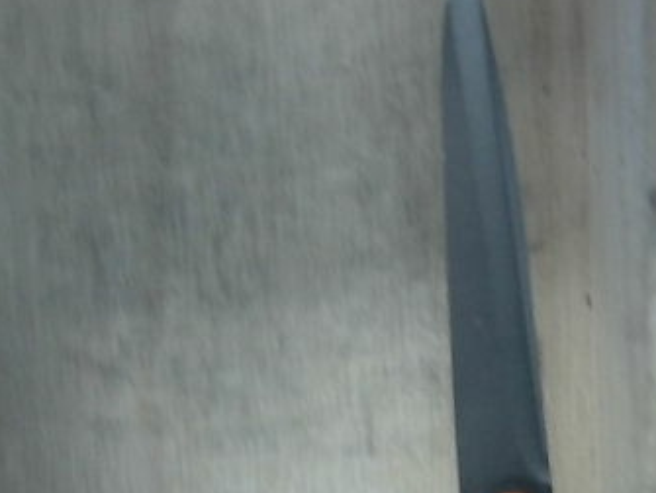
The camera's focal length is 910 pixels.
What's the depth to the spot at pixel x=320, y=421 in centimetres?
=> 24.4 centimetres
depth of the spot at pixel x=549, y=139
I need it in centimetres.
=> 24.5 centimetres
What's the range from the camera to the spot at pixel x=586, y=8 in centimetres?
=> 24.2 centimetres
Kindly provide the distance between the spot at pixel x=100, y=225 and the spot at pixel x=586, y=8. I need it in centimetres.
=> 13.8 centimetres
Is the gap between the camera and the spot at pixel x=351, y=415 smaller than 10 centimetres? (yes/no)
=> No
